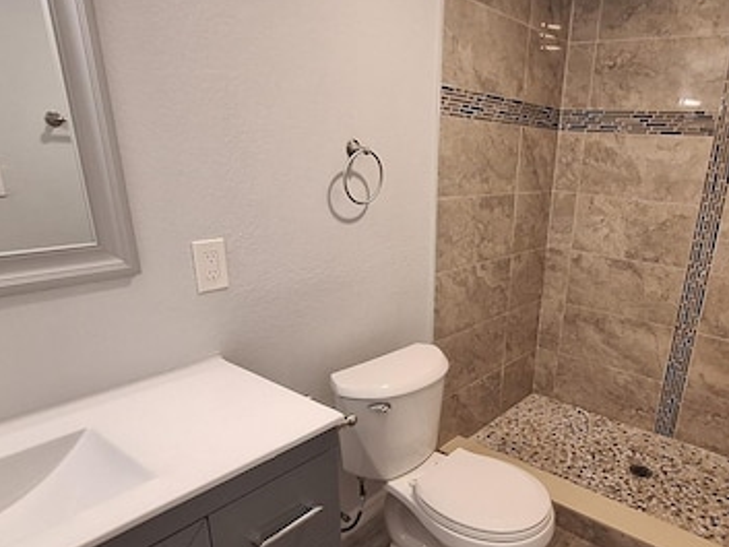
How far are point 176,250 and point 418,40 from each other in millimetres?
988

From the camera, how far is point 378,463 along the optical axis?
1571 mm

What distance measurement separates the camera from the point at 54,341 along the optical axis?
1208mm

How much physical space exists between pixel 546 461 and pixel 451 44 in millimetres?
1692

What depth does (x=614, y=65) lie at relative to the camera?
2193mm

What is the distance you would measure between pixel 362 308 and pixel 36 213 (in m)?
0.88

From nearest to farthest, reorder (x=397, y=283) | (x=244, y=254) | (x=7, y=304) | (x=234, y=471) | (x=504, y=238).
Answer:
(x=234, y=471)
(x=7, y=304)
(x=244, y=254)
(x=397, y=283)
(x=504, y=238)

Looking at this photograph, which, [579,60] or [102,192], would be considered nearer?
[102,192]

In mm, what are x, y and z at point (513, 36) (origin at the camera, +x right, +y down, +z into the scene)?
(587, -892, 2039)

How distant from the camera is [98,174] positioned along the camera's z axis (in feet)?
3.98

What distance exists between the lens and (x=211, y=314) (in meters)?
1.43

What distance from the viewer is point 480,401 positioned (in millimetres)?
2373

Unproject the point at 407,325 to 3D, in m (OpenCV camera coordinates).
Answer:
(0.18, 0.20, 1.93)

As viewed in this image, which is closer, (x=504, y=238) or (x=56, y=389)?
(x=56, y=389)

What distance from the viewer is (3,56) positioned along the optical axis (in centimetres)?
112

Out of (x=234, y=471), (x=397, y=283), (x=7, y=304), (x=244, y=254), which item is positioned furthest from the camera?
(x=397, y=283)

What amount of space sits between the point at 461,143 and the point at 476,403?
1.16 meters

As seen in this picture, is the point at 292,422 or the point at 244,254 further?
the point at 244,254

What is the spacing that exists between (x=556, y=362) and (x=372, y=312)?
4.33ft

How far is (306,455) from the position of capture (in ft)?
3.49

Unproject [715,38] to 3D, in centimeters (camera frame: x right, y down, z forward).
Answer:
(136, -91, 190)

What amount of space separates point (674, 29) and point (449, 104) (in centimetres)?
103

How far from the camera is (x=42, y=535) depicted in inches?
32.4
